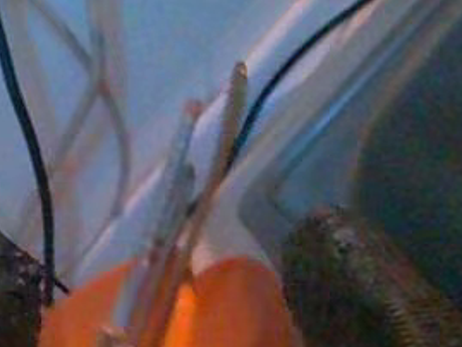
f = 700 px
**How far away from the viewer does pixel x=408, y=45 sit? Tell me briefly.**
From the viewpoint of this photo, pixel x=408, y=45 is 387 millimetres away.

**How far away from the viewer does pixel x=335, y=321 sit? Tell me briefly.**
From the viewpoint of this photo, pixel x=335, y=321 is 86 millimetres away.

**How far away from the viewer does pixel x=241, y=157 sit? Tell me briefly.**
From the viewpoint of this photo, pixel x=241, y=157 is 455 millimetres away.

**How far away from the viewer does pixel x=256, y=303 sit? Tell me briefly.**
From the viewpoint of this photo, pixel x=256, y=303 is 304 millimetres away.

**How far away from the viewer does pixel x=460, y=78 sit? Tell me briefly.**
From the viewpoint of this photo, pixel x=460, y=78 is 377 millimetres away.

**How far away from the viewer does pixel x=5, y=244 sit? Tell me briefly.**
From the viewpoint of this photo, pixel x=5, y=244 is 94 millimetres away.

